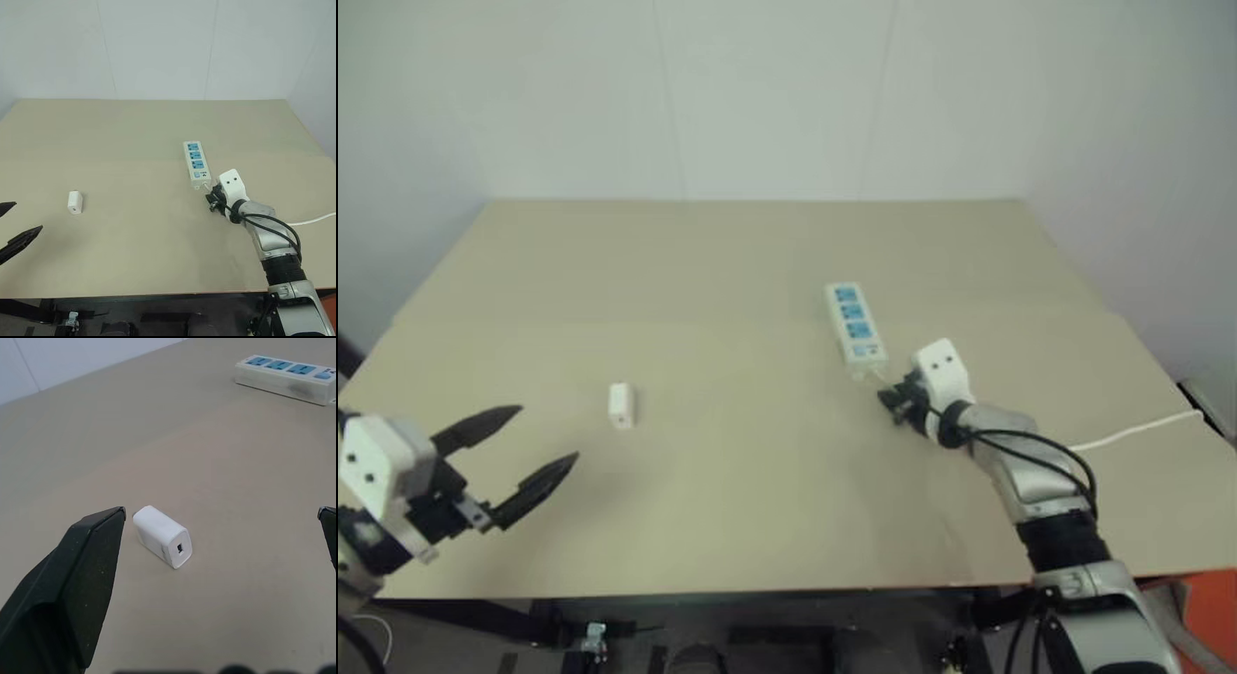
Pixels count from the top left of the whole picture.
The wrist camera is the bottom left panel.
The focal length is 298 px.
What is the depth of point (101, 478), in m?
0.336
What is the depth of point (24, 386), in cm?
58.9
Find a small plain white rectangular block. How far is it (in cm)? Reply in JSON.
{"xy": [162, 537], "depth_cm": 21.4}
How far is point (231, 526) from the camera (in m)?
0.258
